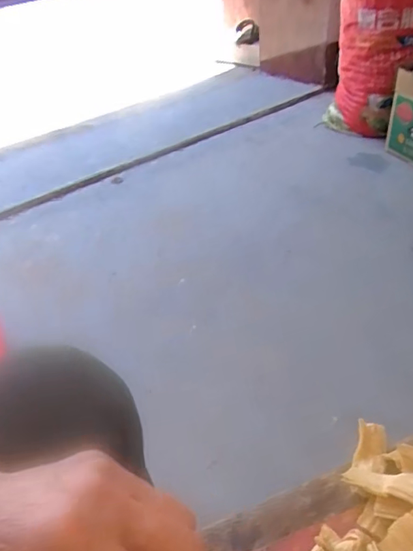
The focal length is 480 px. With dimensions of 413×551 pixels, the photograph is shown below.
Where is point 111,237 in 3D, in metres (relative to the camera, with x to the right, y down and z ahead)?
(-0.271, -0.107, 1.381)

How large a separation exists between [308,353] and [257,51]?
1.995 metres

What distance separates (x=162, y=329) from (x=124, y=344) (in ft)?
0.297

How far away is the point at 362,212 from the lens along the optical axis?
1.311 meters

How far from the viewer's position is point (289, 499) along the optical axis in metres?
0.292

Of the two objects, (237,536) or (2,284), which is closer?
(237,536)

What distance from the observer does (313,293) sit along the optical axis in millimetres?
1081

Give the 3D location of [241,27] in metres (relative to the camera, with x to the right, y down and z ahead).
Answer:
(0.190, -1.333, 2.627)

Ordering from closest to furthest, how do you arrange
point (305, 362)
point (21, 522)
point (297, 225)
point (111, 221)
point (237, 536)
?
point (21, 522)
point (237, 536)
point (305, 362)
point (297, 225)
point (111, 221)

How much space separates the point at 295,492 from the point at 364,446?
5.5 centimetres

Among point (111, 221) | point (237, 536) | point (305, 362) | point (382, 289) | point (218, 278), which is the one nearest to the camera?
point (237, 536)

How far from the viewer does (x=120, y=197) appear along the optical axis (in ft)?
5.063

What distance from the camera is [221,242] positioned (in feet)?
4.158

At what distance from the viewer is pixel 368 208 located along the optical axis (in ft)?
4.359

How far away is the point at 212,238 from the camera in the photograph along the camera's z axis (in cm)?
128.5

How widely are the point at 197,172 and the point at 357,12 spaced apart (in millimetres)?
719

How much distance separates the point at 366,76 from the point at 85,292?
119.7cm

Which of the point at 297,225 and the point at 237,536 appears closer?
the point at 237,536

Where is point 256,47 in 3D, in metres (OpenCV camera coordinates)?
(0.253, -1.158, 2.480)

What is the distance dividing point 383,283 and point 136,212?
0.758 metres

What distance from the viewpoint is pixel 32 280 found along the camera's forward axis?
127.0 cm

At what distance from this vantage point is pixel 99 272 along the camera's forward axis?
126.1cm

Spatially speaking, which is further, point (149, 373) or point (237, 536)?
point (149, 373)
